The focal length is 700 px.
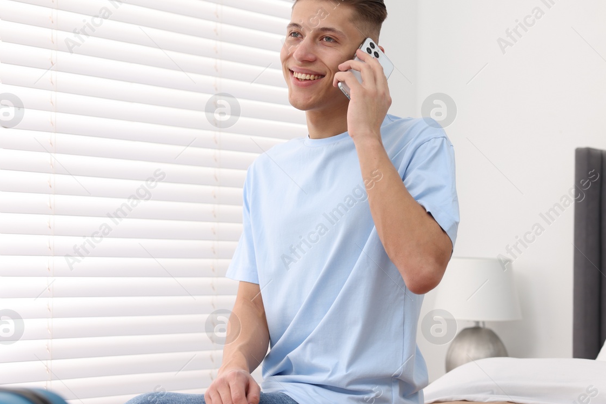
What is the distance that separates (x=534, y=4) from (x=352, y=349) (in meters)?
2.41

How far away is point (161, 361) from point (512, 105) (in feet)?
6.24

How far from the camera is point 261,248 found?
57.7 inches

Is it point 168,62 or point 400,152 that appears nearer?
point 400,152

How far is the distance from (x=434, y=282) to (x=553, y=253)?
2002 mm

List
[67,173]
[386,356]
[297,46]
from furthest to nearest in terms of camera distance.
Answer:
[67,173], [297,46], [386,356]

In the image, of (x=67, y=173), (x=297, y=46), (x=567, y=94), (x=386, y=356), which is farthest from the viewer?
(x=567, y=94)

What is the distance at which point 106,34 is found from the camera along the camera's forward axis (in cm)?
262

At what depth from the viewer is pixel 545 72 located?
305cm

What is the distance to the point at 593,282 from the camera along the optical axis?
2.66 metres

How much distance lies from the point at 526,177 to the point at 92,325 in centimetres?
193

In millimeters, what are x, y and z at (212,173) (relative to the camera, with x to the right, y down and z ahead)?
(-369, -115, 2871)

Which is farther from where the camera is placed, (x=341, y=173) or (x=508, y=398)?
(x=508, y=398)

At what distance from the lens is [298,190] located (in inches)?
55.6

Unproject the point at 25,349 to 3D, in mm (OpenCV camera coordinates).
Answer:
(-924, 492, 2345)

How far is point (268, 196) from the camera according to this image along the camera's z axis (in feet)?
4.83

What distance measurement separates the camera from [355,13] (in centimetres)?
145

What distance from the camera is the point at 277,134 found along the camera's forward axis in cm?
309

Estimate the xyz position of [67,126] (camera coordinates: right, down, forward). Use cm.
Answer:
(-83, -27, 252)

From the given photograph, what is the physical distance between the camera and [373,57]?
1446 mm

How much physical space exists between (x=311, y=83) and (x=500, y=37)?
82.7 inches

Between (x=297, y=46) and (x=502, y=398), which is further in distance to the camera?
(x=502, y=398)

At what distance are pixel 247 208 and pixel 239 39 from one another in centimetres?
162
